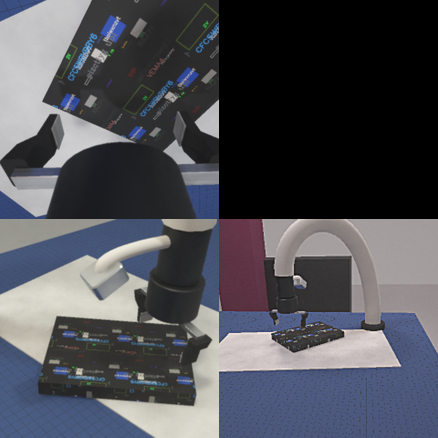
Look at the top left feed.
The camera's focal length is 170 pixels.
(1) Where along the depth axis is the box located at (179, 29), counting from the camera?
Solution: 5.0 in.
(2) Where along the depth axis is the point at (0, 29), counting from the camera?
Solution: 6.0 in.
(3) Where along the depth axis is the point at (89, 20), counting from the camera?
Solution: 5.0 in.
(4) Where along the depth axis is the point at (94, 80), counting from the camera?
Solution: 6.2 in.
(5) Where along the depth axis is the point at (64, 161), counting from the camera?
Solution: 10.3 in.
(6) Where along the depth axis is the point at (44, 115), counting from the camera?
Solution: 8.3 in.
